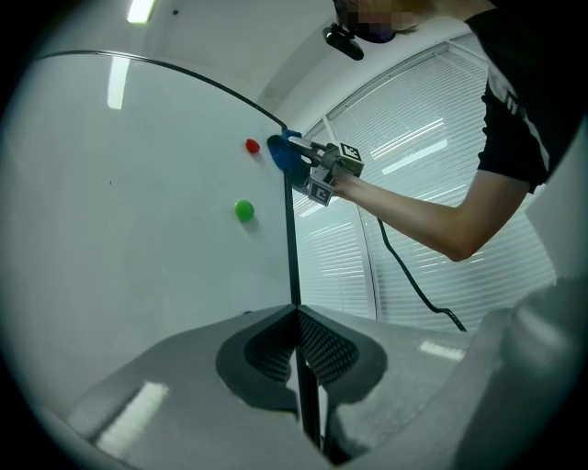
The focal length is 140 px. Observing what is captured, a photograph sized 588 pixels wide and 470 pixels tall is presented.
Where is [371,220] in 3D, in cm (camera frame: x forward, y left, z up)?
(52.1, -31.0, 5.2)

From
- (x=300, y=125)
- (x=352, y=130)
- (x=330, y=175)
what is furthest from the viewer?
(x=300, y=125)

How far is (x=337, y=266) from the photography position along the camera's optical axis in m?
0.626

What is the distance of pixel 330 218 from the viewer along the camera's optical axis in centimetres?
68.0

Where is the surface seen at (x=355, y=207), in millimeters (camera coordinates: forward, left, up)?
(573, -261, 112)

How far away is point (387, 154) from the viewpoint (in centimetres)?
47.4

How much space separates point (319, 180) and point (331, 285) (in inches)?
20.52

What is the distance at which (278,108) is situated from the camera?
1.222 meters

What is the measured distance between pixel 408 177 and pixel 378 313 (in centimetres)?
53.4

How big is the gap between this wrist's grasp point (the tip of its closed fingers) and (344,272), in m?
0.544

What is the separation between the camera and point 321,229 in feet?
2.359

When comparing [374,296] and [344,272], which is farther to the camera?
[344,272]

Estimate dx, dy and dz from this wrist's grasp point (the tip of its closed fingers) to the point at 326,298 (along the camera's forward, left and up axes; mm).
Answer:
(542, -150, -277)

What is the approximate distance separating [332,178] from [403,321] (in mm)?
548

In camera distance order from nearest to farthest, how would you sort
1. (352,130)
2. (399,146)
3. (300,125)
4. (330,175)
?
(330,175), (399,146), (352,130), (300,125)

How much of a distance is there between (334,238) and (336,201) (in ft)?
0.597

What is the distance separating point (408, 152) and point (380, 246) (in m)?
0.391

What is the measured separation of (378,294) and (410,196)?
15.22 inches

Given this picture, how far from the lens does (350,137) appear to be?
1.994 ft

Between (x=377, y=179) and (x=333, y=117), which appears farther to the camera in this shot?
(x=333, y=117)

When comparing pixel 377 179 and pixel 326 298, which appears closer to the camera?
pixel 377 179

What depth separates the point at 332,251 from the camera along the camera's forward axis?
655 millimetres

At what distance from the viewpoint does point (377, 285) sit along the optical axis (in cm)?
47.4

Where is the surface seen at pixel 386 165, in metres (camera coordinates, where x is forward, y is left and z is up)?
(0.479, -0.376, 0.281)

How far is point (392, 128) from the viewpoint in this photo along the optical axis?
0.443 metres

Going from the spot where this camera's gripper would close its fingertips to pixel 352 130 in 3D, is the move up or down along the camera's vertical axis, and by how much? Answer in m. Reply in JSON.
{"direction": "up", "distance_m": 0.591}
